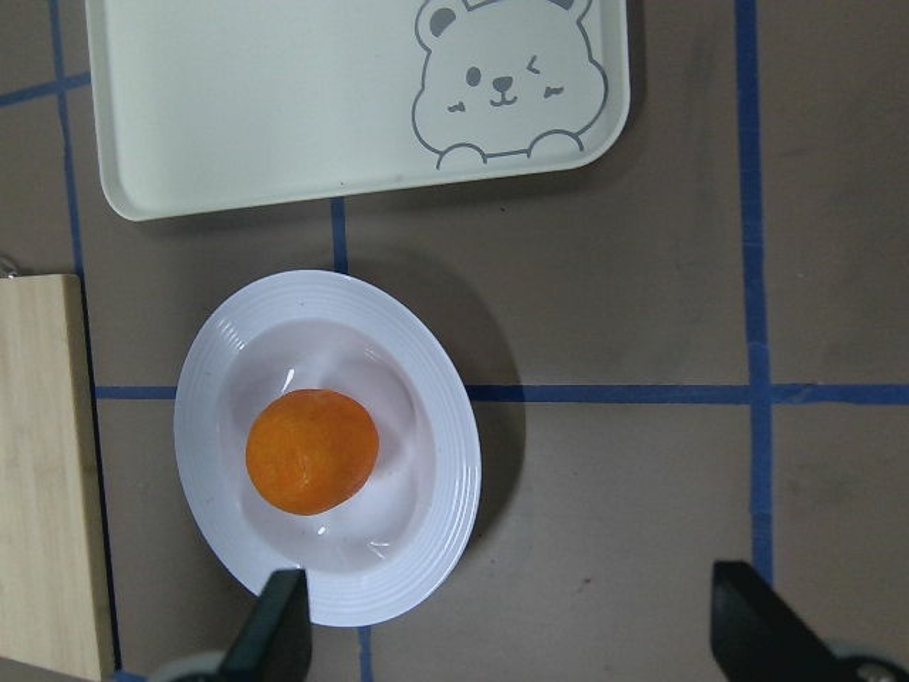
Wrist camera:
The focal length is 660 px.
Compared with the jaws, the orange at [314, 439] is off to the left.
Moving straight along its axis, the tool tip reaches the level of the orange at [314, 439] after 0.203 m.
